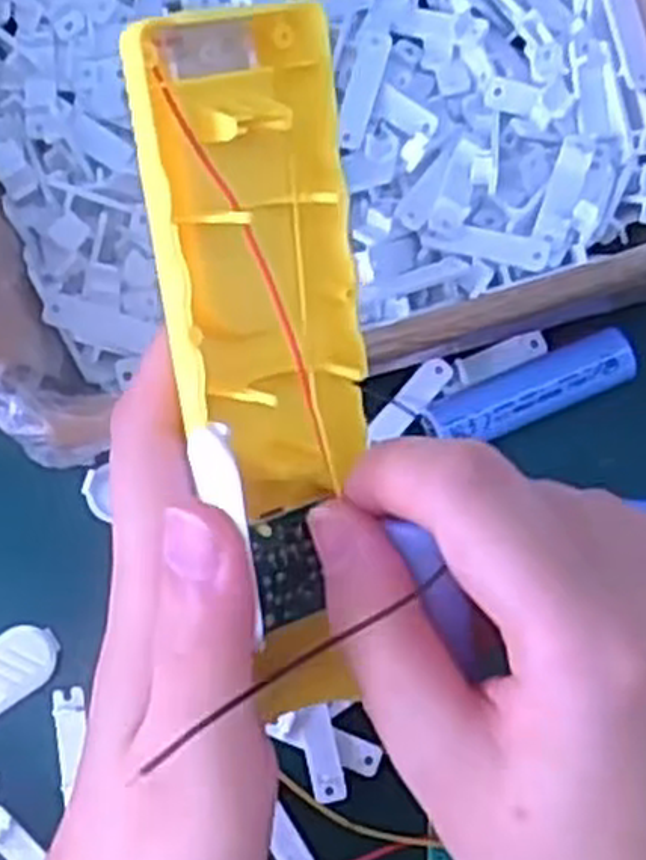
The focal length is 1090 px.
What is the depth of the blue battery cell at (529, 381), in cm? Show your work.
Endpoints: (431, 433), (632, 347)
Actual size ~ 6.9 cm
Size in the image = sqrt((632 - 431)**2 + (433 - 347)**2) = 219 px
Depth = focal length * actual size / size in the image = 1090 * 6.9 / 219 = 34.3 cm
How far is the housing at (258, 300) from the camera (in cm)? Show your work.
Endpoints: (222, 7), (281, 536)
Actual size ~ 11.2 cm
Size in the image = sqrt((281 - 222)**2 + (536 - 7)**2) = 532 px
Depth = focal length * actual size / size in the image = 1090 * 11.2 / 532 = 22.9 cm
